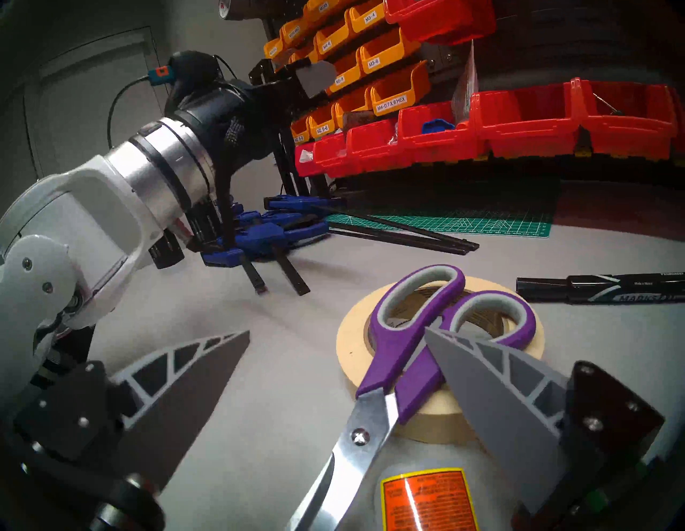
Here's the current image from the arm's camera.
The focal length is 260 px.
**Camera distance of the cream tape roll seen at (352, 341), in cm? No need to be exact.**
15 cm

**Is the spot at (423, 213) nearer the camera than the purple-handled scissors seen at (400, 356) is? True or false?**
false

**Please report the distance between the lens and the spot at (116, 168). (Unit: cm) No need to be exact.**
16 cm

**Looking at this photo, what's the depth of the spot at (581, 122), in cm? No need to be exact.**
18 cm

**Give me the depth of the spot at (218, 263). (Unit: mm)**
442 mm

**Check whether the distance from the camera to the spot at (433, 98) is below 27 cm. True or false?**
false

